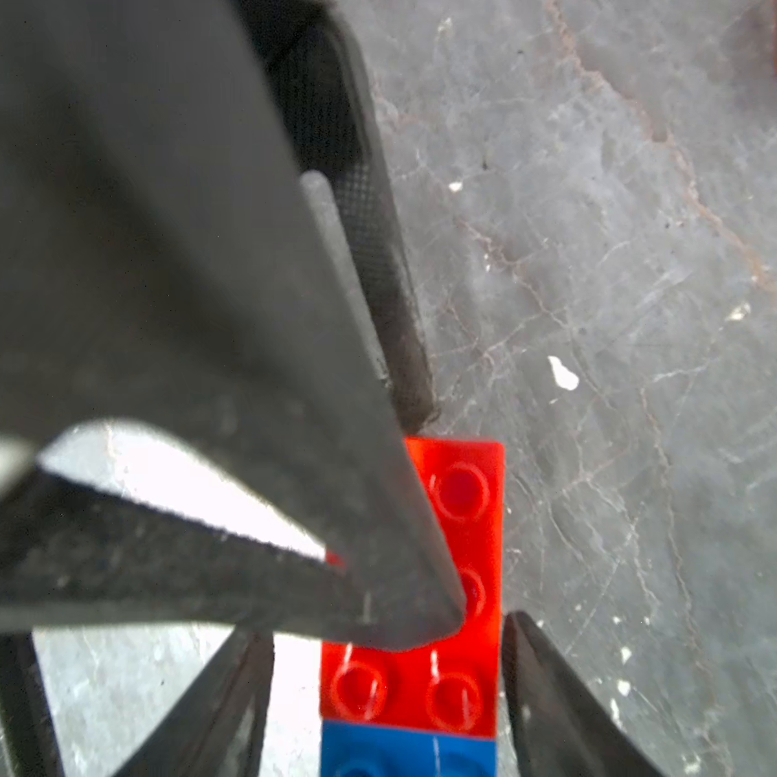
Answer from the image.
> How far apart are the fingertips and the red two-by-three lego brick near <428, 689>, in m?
0.020m
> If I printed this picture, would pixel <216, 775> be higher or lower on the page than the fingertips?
Lower
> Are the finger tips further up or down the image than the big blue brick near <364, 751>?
Up
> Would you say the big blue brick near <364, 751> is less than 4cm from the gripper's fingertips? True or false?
True
